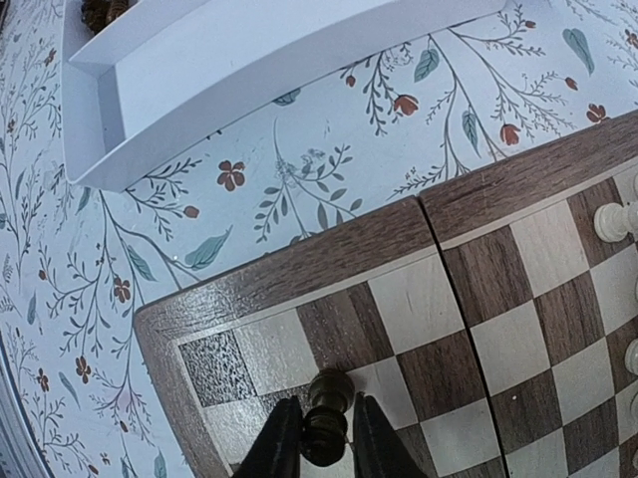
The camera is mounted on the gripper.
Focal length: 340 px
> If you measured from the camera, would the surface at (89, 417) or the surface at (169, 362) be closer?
That's the surface at (169, 362).
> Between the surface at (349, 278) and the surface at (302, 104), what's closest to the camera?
Going with the surface at (349, 278).
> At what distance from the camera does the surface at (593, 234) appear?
Somewhere near 4.3 inches.
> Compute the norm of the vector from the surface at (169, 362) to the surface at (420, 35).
The distance is about 8.1 inches.
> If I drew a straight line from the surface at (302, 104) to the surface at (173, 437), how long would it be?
Straight line: 7.9 inches.
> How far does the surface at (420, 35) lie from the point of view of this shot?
That's 6.0 inches.
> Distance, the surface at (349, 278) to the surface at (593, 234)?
Looks like 4.1 inches.
